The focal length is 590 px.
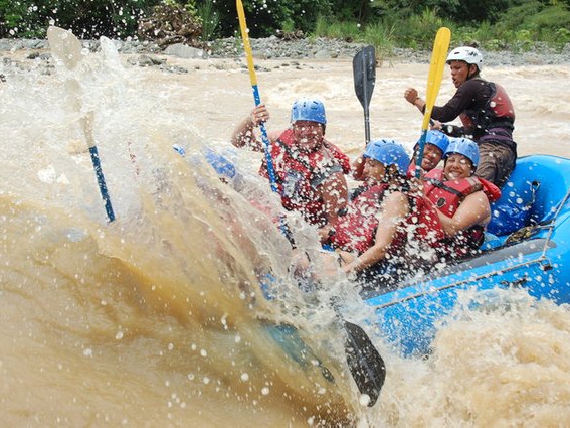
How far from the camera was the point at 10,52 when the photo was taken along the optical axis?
40.4 ft

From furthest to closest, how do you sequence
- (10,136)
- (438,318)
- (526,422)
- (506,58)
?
(506,58) → (10,136) → (438,318) → (526,422)

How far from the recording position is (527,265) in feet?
9.67

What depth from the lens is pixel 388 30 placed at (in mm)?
16883

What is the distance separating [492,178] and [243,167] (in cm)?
171

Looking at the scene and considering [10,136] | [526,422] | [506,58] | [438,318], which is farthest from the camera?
[506,58]

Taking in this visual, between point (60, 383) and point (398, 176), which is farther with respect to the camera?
point (398, 176)

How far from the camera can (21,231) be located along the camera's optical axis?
11.0ft

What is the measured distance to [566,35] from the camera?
17.8 m

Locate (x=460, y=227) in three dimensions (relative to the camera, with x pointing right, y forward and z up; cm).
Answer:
(96, 323, -7)

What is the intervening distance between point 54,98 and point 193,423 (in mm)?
1995

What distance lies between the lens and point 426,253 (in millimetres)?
3080

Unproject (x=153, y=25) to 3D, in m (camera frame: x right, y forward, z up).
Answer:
(-3.09, 13.81, 4.41)

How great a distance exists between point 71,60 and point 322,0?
1787 centimetres

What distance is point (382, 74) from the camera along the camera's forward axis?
36.8ft

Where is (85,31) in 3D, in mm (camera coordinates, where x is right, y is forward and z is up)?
(-5352, 15814, 4893)

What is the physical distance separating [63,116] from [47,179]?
4.35ft

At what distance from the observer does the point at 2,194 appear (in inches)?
138

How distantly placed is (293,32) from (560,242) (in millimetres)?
14214

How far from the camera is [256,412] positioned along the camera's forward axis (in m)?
2.60

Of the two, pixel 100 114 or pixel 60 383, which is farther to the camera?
pixel 100 114

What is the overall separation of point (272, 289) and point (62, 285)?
3.59ft

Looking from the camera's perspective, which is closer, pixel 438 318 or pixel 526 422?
pixel 526 422
